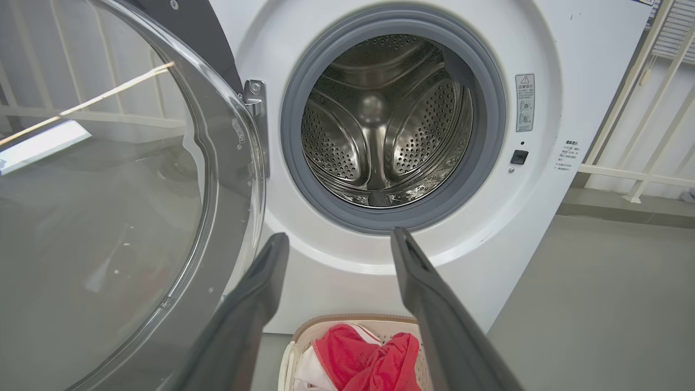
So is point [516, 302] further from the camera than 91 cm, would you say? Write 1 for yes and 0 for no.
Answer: 0
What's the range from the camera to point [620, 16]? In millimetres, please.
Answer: Approx. 291 mm.
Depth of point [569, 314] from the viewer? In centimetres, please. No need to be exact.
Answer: Approx. 67 cm.
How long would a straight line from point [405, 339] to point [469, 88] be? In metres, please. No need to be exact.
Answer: Approx. 0.36 m.
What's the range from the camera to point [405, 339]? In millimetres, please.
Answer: Approx. 363 mm.
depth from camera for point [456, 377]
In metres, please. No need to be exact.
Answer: Approx. 0.05 m.
